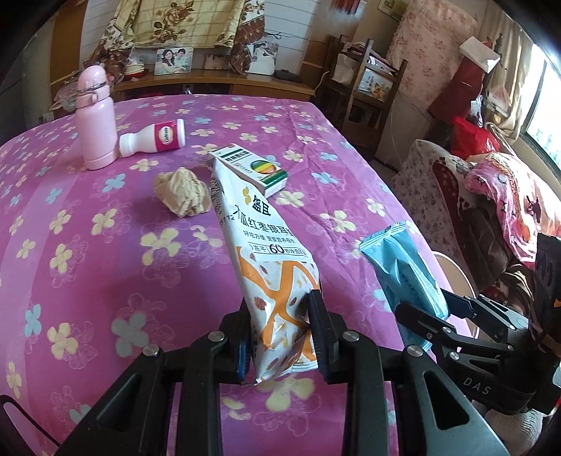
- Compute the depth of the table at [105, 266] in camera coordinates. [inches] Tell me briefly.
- The range from the camera to the table at [105, 266] is 6.3 in.
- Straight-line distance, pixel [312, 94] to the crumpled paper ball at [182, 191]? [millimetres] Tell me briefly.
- The real-world distance between pixel [312, 94] and the crumpled paper ball at [182, 191] is approximately 1395 mm.
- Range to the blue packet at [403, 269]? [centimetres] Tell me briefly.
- In camera coordinates, the blue packet at [403, 269] has a depth of 14.9 cm.
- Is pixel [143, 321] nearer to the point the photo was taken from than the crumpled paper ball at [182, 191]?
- Yes.
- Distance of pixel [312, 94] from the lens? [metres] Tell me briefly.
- Relative to the camera, pixel [312, 94] sits at a depth of 1.183 m.
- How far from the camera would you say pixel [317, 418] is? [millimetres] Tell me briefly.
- The distance from the camera to pixel [317, 418] is 126 mm.
